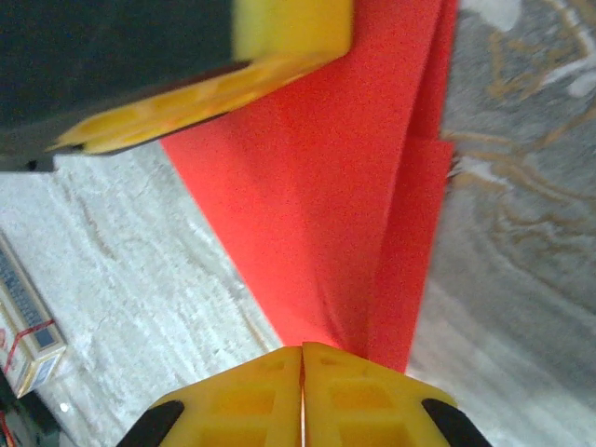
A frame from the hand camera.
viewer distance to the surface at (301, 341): 10.9 centimetres
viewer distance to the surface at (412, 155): 7.9 centimetres
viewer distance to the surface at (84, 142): 6.7 centimetres
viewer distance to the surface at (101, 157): 15.1 centimetres
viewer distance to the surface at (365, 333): 9.5 centimetres
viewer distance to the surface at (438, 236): 8.4 centimetres
